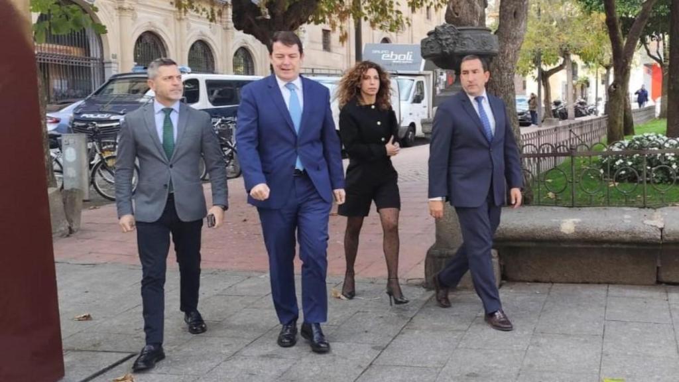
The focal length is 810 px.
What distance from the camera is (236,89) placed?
17.7m

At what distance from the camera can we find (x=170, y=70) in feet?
15.5

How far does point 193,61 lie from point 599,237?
2697 cm

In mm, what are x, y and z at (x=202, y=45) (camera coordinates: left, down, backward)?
(5334, -5670, -31641)

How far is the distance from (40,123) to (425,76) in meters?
22.6

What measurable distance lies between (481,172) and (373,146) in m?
0.93

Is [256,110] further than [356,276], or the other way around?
[356,276]

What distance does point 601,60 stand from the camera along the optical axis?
4197 centimetres

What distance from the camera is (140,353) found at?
4.73 meters

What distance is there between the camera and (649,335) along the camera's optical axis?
4.75 meters

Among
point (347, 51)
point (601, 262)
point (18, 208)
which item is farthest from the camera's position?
point (347, 51)

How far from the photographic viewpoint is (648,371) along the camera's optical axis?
414cm

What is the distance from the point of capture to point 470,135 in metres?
5.03

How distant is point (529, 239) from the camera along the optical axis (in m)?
5.97

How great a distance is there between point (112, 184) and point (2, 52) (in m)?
9.10

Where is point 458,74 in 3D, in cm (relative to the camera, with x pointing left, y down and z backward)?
(-89, -87, -605)

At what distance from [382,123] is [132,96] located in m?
11.4

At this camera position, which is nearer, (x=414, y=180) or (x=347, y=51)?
(x=414, y=180)

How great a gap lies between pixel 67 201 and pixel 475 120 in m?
5.99

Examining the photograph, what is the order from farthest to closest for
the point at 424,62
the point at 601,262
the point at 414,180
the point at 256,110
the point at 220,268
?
the point at 424,62 → the point at 414,180 → the point at 220,268 → the point at 601,262 → the point at 256,110

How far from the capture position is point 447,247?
6.00 metres

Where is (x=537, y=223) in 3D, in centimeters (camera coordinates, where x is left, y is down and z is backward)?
(-145, 24, -595)

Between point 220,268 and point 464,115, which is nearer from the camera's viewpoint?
point 464,115
